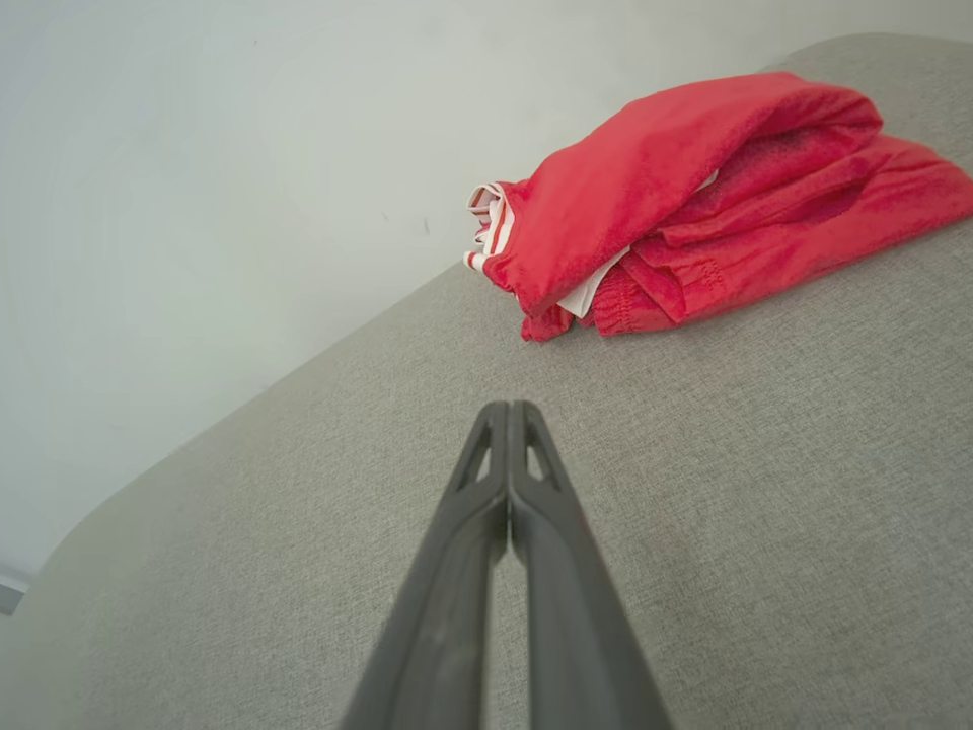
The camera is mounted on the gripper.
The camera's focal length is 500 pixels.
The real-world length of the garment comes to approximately 19.8 centimetres.
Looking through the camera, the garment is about 23.7 centimetres away.
